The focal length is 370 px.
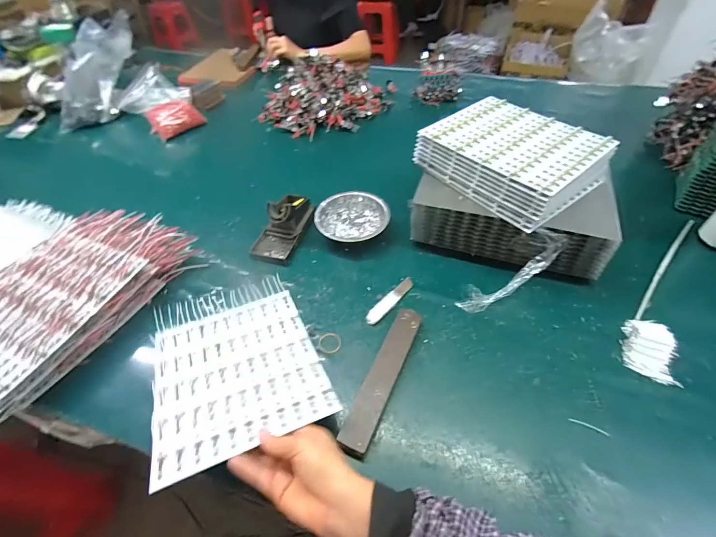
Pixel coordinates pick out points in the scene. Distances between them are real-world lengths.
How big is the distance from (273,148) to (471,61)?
1.805 m

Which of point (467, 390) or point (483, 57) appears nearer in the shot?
point (467, 390)

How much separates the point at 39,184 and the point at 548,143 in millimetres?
1462

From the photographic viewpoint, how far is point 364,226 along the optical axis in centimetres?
66.2

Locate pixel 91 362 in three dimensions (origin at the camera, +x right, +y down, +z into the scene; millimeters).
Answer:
(-371, 131, 510)

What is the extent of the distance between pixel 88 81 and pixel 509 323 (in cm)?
126.8

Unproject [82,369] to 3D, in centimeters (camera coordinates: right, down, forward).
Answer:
(-37.9, 13.8, 50.3)

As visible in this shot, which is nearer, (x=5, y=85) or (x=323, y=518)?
(x=323, y=518)

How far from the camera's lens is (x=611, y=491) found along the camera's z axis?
375 mm

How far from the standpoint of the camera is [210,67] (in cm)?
118.4

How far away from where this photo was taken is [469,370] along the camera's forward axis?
0.473 m

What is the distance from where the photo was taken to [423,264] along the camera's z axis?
0.607 metres

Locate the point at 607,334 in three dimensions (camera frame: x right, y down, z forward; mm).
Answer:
(345, 92, 506)

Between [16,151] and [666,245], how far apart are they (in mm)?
1668

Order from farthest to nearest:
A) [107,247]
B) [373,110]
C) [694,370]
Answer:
[373,110], [107,247], [694,370]

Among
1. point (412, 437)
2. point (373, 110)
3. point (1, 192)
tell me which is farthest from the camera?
point (1, 192)

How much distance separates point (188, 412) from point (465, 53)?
2.420 metres

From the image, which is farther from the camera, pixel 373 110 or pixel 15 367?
pixel 373 110

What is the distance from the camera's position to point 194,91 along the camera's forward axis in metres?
1.017

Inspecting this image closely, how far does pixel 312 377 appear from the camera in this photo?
17.55 inches

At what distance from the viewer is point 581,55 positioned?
2.149 meters

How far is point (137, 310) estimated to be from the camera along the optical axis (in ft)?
1.837

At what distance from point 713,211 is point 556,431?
20.62 inches
